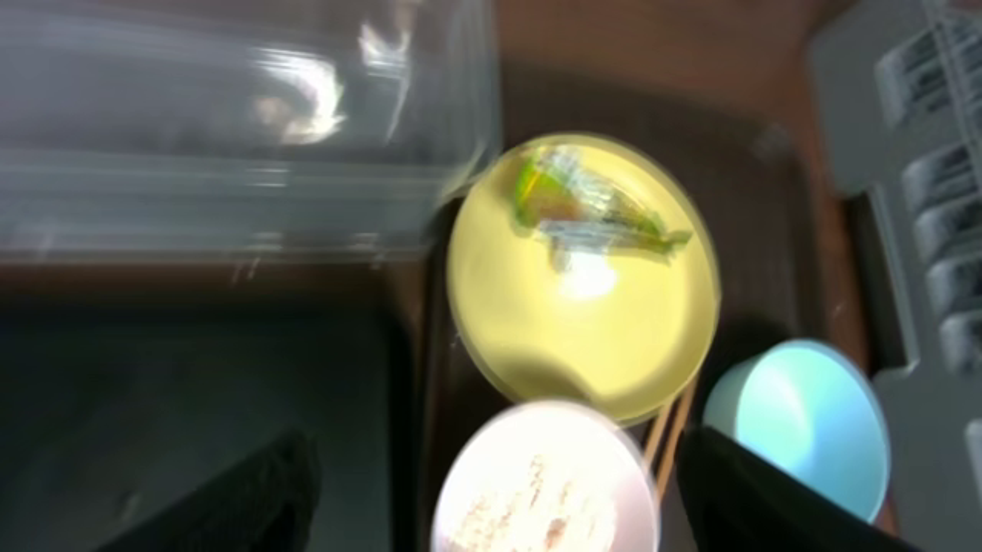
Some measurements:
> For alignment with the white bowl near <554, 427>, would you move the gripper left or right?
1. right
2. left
1.
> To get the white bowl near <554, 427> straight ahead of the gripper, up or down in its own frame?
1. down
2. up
1.
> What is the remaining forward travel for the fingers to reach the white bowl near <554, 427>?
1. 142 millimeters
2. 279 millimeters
1.
